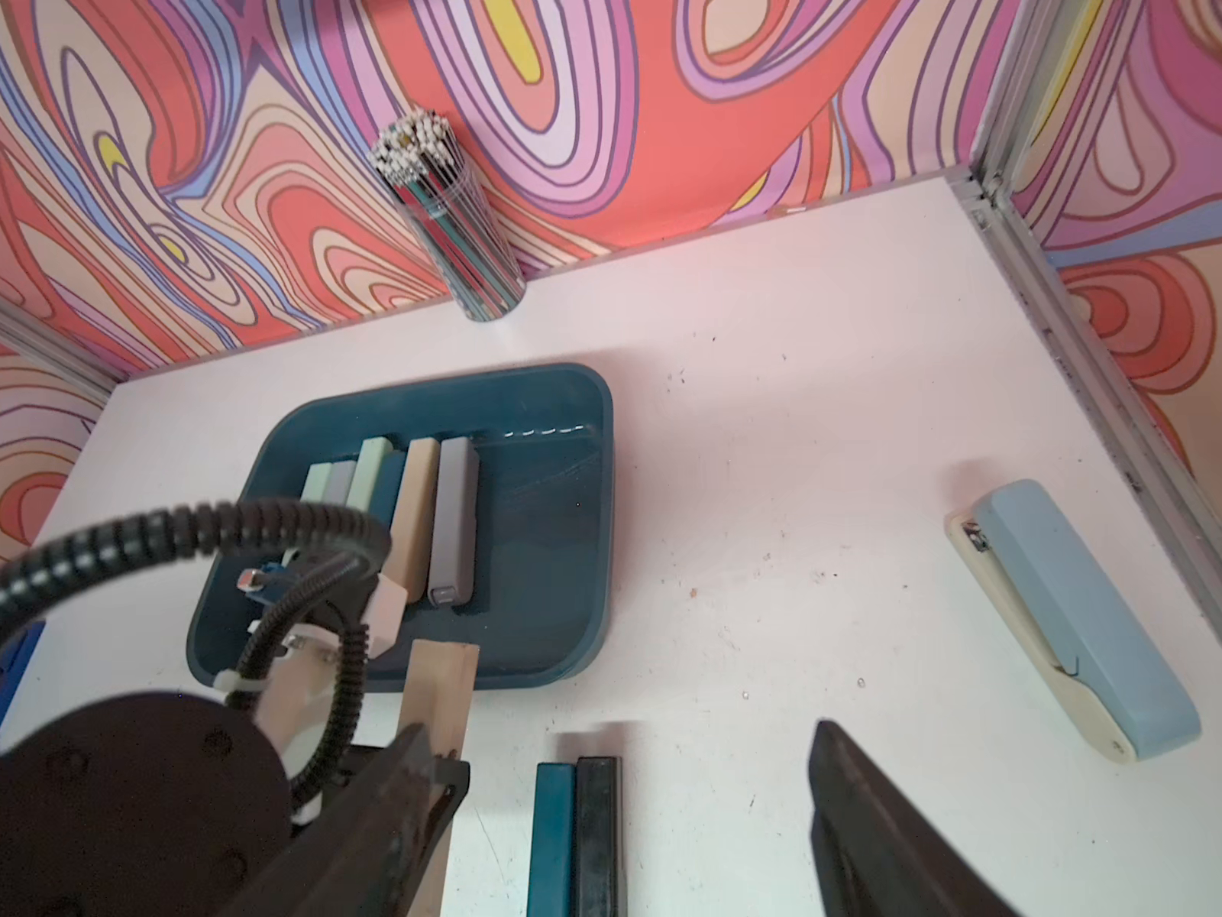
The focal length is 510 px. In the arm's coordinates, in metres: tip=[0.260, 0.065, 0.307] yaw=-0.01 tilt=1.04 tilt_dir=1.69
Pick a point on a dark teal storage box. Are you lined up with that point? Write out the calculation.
Dark teal storage box: at (535, 415)
Going straight down, the gripper lands at: (729, 790)
Offset right in the picture ≈ -0.155 m
Offset up in the picture ≈ 0.287 m
Picture right, in the arm's axes = (cos(yaw), sin(yaw)) = (cos(-0.01), sin(-0.01)) = (1.000, -0.010)
Picture up, in the arm's axes = (-sin(yaw), cos(yaw)) = (0.010, 1.000)
Move = offset right × picture right + offset up × picture up = -0.155 × (1.000, -0.010) + 0.287 × (0.010, 1.000) = (-0.152, 0.289) m
Target = tip + move = (0.260, 0.065) + (-0.152, 0.289) = (0.108, 0.354) m
Distance to move = √((-0.152)² + 0.289²) = 0.327 m
Lined up (within 0.02 m)? 0.327 ≥ 0.02, so no
